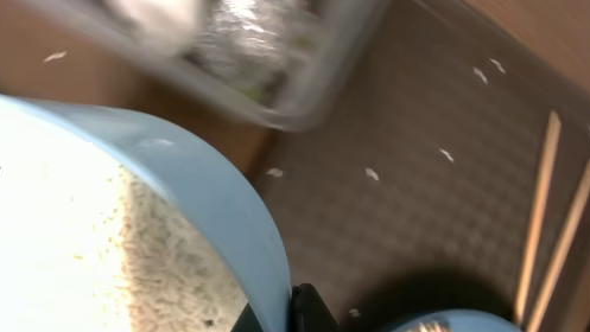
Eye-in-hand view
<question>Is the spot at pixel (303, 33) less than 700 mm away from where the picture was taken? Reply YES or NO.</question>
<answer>YES</answer>
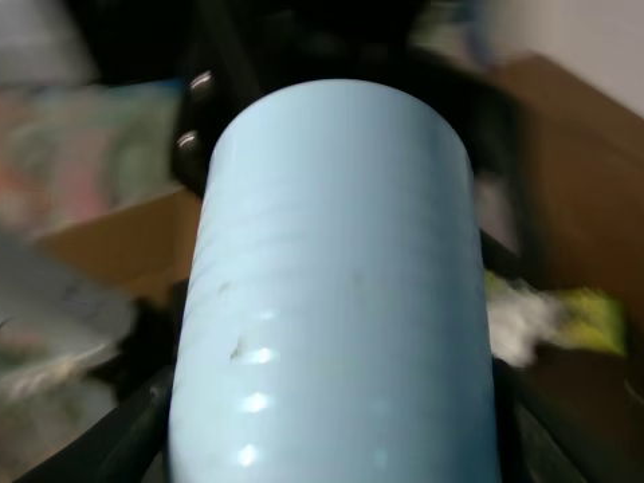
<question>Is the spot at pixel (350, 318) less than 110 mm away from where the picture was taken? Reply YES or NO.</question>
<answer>YES</answer>
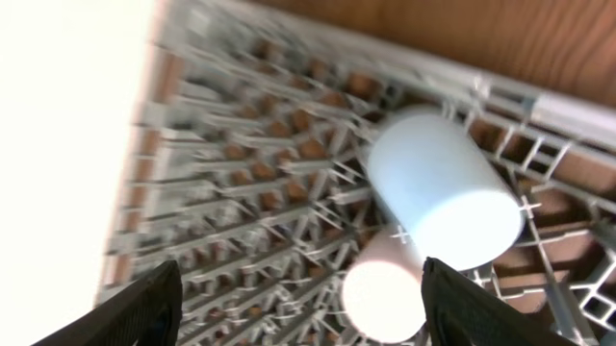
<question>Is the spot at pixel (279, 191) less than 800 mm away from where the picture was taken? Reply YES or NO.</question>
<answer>YES</answer>
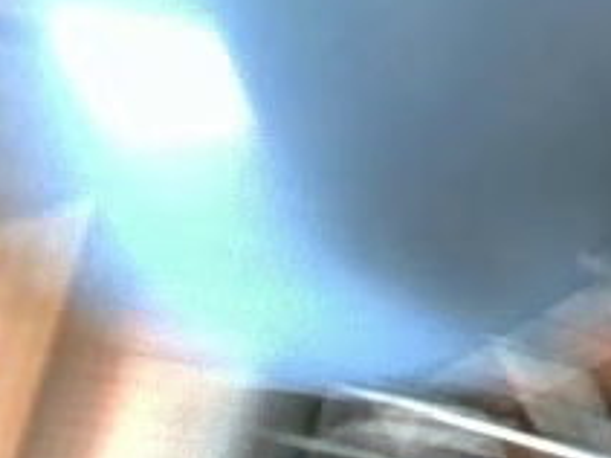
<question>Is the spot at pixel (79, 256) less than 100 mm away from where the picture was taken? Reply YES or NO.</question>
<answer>NO</answer>
